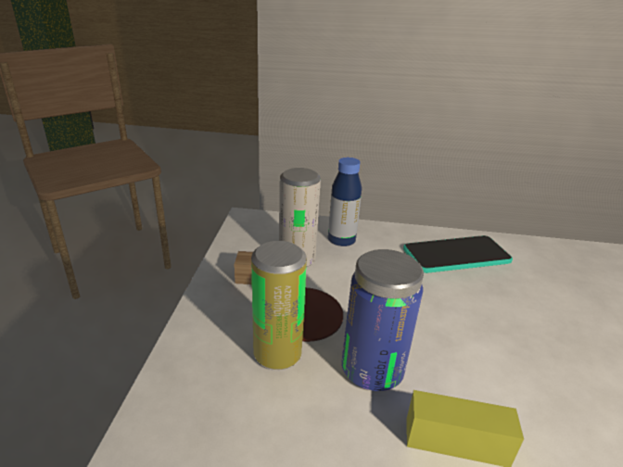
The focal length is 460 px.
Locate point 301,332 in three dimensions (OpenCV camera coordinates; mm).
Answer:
(-10, 103, 480)

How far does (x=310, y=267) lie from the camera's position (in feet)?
2.139

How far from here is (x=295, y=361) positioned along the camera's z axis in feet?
1.604

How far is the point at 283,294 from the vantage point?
1.414ft

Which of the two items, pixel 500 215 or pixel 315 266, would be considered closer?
pixel 315 266

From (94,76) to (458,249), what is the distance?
1.670 m

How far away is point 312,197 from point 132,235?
70.17 inches

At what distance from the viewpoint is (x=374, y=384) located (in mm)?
462

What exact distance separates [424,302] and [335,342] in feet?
0.462

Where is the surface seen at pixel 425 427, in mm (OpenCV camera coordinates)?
(98, 167, 405)

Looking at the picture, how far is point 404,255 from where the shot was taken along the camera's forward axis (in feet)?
1.457

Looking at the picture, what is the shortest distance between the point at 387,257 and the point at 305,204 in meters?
0.181

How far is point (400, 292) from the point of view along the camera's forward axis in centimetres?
40.5

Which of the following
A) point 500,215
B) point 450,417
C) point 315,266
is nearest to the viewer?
point 450,417

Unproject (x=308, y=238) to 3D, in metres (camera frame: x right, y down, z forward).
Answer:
(-0.005, 0.007, 0.621)

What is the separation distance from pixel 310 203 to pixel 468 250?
0.857 feet

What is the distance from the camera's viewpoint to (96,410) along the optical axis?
1.321m

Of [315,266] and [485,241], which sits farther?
[485,241]

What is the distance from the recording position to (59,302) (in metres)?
1.716

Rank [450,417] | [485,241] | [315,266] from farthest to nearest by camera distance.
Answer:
[485,241] → [315,266] → [450,417]

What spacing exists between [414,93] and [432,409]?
0.685m

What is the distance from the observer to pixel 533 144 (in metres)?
0.961
